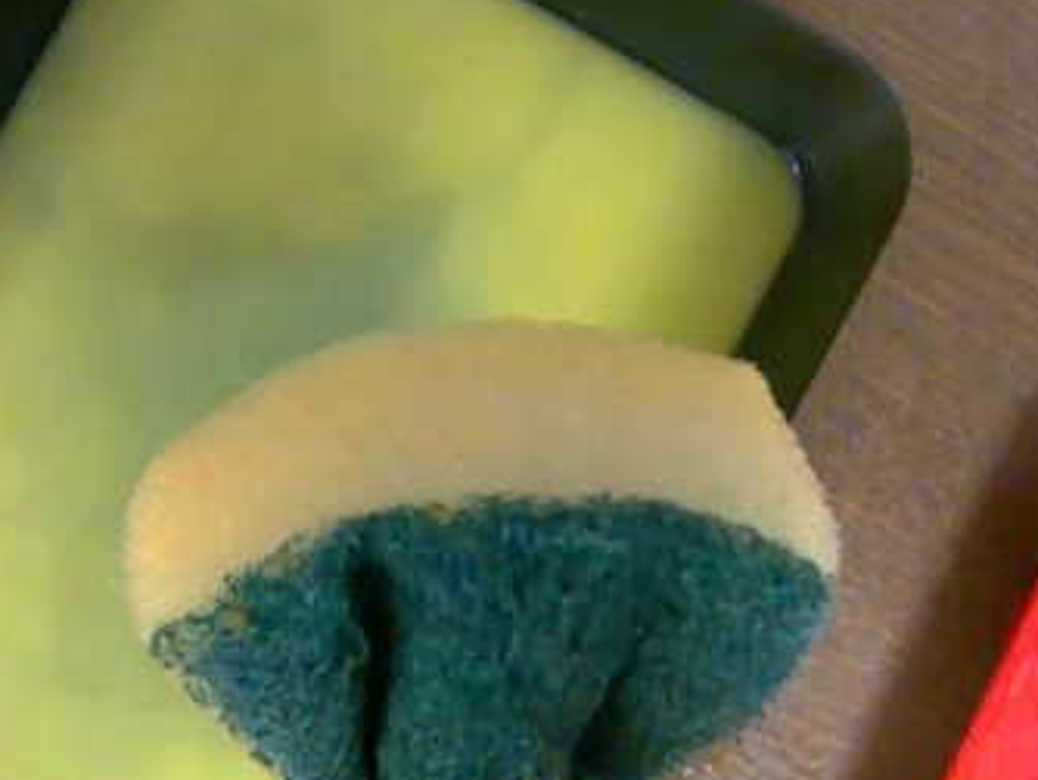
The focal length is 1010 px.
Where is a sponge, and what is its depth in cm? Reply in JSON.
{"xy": [480, 548], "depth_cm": 6.2}
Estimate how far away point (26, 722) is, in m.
0.23
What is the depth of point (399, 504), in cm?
6.0
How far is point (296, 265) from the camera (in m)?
0.23
